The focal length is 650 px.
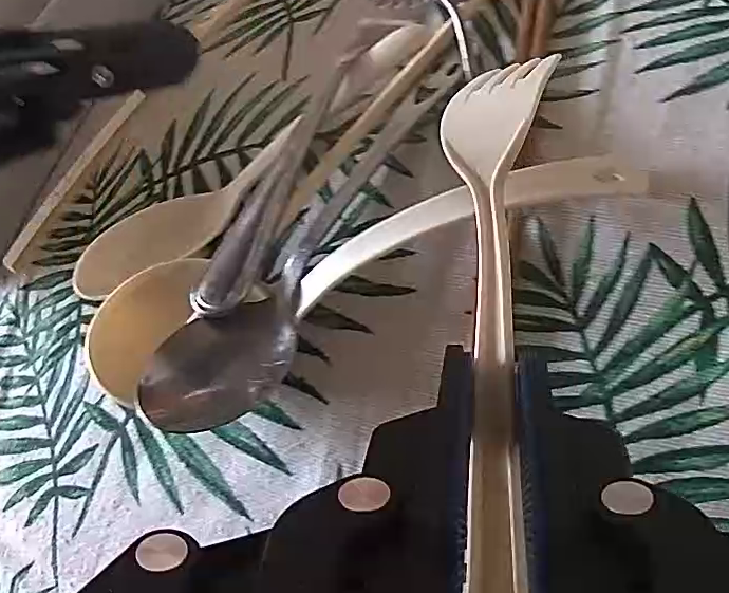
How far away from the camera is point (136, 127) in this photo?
0.273 meters

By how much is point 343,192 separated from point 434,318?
2.08 inches

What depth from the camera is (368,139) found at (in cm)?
21.5

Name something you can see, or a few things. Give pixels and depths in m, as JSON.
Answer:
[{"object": "metal spoon", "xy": [219, 380], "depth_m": 0.169}, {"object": "cream plastic fork", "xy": [493, 152], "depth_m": 0.139}]

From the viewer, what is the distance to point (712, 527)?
7.0cm

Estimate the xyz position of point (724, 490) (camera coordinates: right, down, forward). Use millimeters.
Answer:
(82, 49, 133)

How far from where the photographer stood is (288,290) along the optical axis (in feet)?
0.611

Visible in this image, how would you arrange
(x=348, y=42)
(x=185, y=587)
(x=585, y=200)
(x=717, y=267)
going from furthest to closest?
(x=348, y=42) → (x=585, y=200) → (x=717, y=267) → (x=185, y=587)

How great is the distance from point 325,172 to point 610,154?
9.1 cm

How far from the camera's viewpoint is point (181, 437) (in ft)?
0.651

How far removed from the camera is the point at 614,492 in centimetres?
8.0

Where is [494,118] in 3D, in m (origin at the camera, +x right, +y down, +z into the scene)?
(0.030, -0.041, 0.144)

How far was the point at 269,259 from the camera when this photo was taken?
19.7cm

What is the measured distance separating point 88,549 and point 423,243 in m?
0.152

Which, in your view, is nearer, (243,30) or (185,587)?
(185,587)

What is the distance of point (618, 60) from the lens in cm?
19.3

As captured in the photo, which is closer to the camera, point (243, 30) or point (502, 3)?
point (502, 3)
